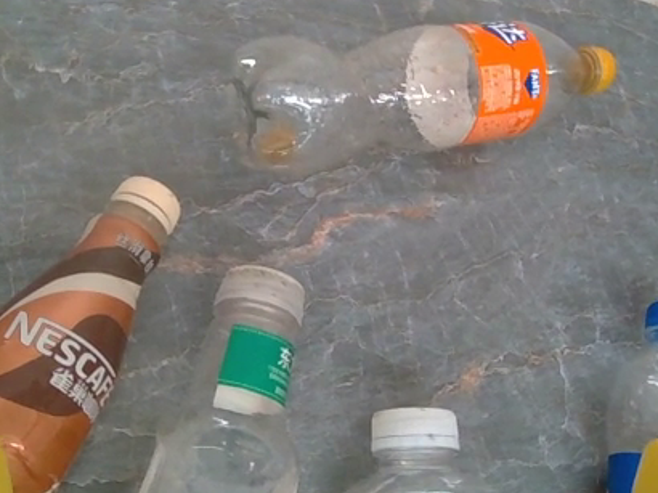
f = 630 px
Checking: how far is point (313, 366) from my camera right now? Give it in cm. around 32.1 centimetres
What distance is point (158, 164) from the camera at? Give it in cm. around 33.3 centimetres
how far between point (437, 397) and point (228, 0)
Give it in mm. around 266 millimetres
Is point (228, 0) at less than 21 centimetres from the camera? no
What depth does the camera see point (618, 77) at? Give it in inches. around 18.9 inches
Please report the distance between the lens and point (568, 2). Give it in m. around 0.497 metres
